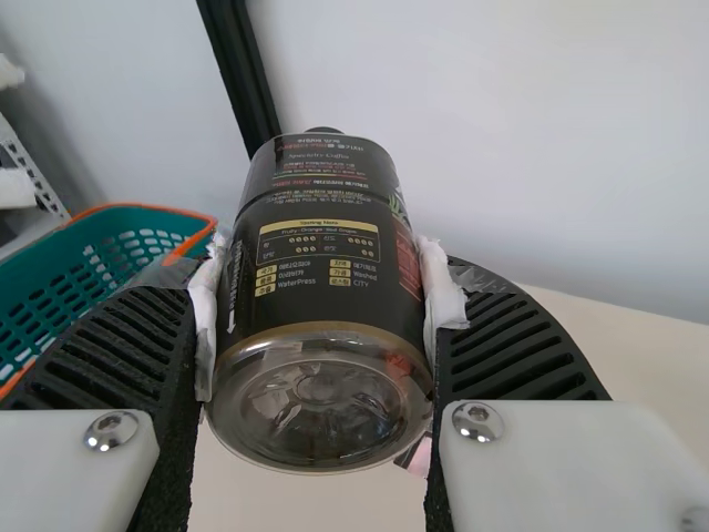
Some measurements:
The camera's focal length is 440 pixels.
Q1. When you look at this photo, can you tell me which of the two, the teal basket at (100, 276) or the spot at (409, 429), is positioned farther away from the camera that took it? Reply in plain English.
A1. the teal basket at (100, 276)

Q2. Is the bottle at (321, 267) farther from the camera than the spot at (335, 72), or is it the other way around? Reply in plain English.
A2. My answer is the spot at (335, 72).

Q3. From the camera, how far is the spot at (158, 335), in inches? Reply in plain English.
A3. 3.4 inches.

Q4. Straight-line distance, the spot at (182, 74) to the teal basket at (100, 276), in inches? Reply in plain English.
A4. About 14.1 inches, straight-line.

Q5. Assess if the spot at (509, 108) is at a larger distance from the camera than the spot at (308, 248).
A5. yep

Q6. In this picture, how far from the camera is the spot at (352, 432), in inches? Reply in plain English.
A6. Its depth is about 4.2 inches.

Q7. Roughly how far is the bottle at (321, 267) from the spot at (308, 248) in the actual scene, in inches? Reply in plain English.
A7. 0.3 inches or so.

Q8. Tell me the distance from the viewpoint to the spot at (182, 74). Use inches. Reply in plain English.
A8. It's 24.9 inches away.

